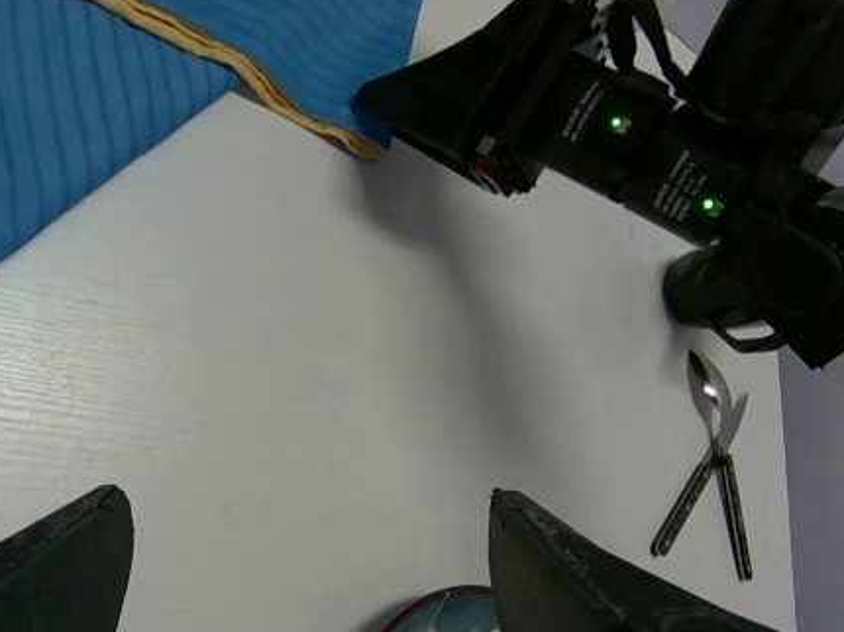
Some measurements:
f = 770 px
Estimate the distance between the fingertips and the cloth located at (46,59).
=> Roughly 288 millimeters.
